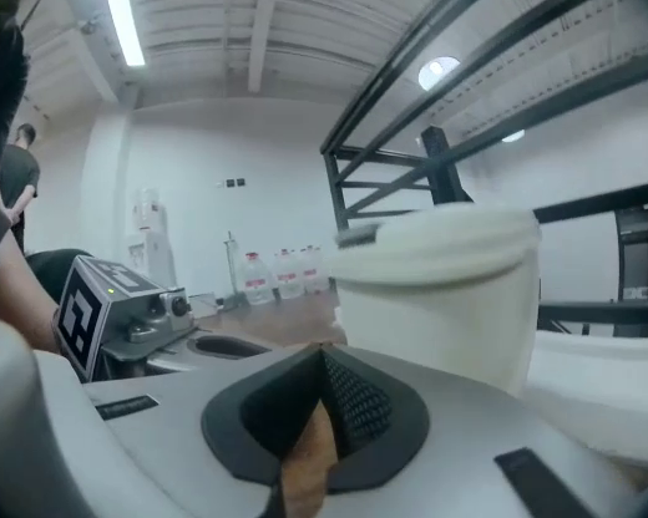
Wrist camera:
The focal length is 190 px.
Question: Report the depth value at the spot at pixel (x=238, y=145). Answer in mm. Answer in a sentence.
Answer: From where the picture was taken, the spot at pixel (x=238, y=145) is about 2071 millimeters away.

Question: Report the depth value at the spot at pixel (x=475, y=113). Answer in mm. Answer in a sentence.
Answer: From where the picture was taken, the spot at pixel (x=475, y=113) is about 3225 millimeters away.

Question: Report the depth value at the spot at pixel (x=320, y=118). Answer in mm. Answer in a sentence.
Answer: From where the picture was taken, the spot at pixel (x=320, y=118) is about 2466 millimeters away.

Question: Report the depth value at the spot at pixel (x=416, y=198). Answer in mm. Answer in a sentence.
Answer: From where the picture was taken, the spot at pixel (x=416, y=198) is about 2910 millimeters away.

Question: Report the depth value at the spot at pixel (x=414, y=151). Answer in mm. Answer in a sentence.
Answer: From where the picture was taken, the spot at pixel (x=414, y=151) is about 3179 millimeters away.

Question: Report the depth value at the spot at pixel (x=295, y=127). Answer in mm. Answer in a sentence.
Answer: From where the picture was taken, the spot at pixel (x=295, y=127) is about 2334 millimeters away.

